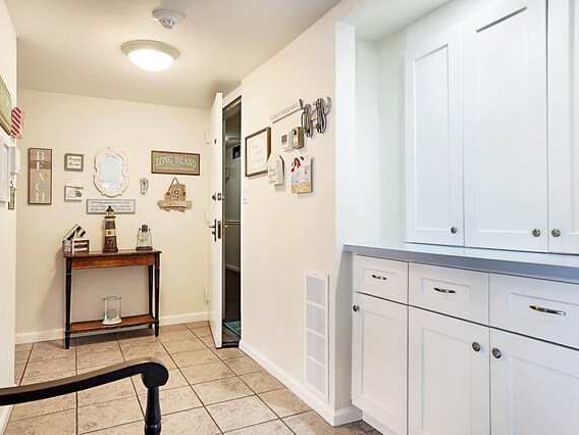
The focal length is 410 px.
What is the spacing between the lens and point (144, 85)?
143 inches

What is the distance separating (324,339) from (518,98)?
60.4 inches

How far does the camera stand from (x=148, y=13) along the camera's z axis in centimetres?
233

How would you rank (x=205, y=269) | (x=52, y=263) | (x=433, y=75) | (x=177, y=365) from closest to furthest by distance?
(x=433, y=75) → (x=177, y=365) → (x=52, y=263) → (x=205, y=269)

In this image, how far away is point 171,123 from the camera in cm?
433

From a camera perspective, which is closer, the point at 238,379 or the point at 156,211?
the point at 238,379

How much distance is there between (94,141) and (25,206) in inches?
34.0

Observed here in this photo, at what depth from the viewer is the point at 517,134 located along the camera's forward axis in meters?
1.78

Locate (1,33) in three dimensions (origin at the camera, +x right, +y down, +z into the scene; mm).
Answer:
(-1524, -973, 2145)

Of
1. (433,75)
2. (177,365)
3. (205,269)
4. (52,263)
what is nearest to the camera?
(433,75)

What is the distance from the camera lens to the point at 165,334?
3.97 m

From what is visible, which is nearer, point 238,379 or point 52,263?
point 238,379

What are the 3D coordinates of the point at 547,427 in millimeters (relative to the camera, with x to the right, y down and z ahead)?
(809, 656, 1292)

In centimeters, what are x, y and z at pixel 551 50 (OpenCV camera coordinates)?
(104, -66, 164)

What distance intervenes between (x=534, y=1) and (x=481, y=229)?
97 cm

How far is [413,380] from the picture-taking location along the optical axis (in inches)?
71.0

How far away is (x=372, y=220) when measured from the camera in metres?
2.54

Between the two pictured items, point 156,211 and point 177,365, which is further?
point 156,211

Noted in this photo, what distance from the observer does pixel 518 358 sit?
4.54 ft

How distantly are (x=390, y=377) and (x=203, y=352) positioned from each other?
6.39 feet

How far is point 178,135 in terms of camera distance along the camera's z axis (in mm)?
4372

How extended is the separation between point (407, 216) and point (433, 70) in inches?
31.0

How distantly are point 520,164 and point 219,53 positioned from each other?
2101 millimetres
